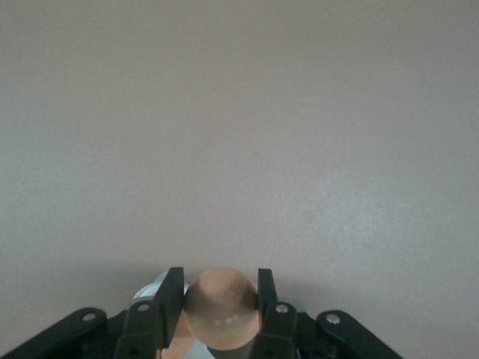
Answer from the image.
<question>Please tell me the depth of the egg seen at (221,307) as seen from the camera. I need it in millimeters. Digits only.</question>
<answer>142</answer>
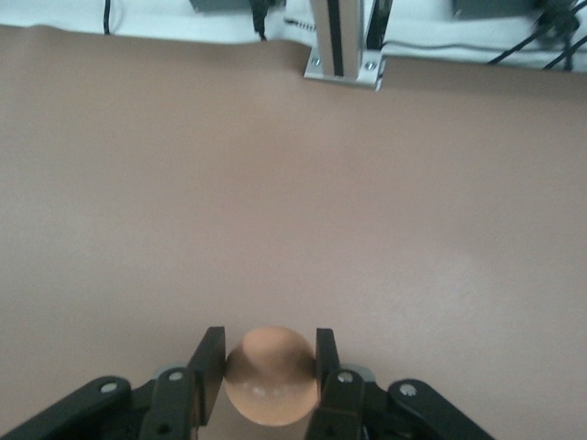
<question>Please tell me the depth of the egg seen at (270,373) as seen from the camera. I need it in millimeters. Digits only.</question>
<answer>149</answer>
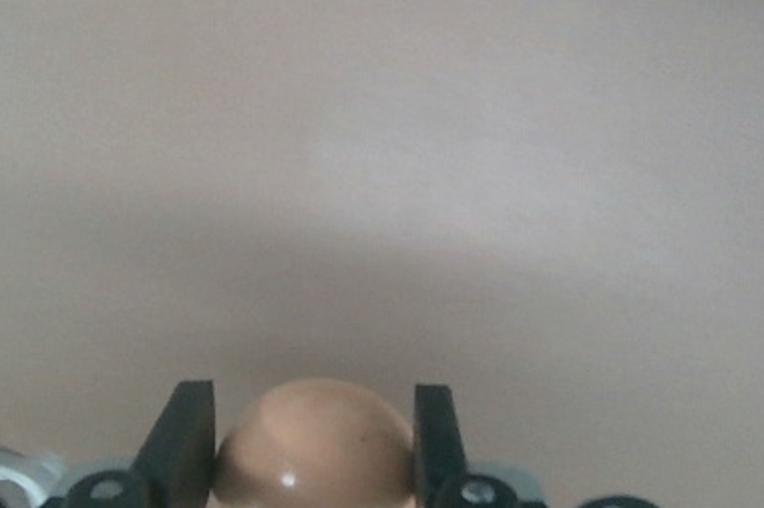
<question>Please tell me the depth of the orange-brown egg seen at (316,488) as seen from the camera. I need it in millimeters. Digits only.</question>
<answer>146</answer>
